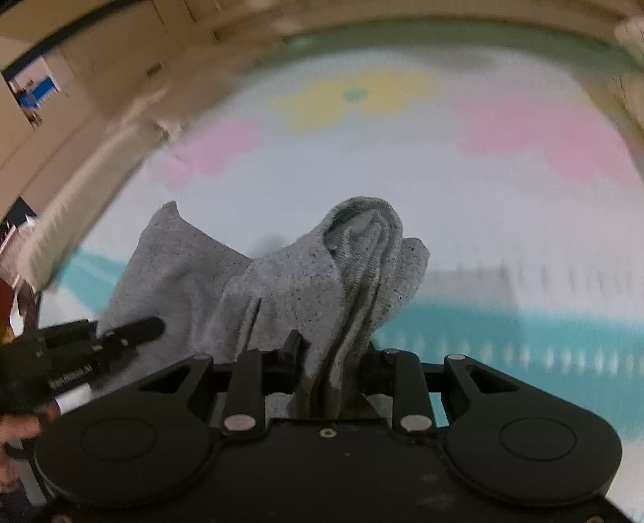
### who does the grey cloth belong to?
i can't tell who owns it from the photo.

### Is the camera closer to the spot at (x=274, y=182) than to the spot at (x=500, y=153)? Return a boolean.
false

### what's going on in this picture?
a black gripper is holding a bunched-up grey speckled cloth over a white surface with pink and yellow flowers and teal bands, while another black gripper with a hand near it shows at the left.

### Camera distance of the point at (x=81, y=209) (millimetres)? Number only.
574

### Between the point at (x=81, y=209) and the spot at (x=314, y=183), how far is it (millimetres)? Number only.
649

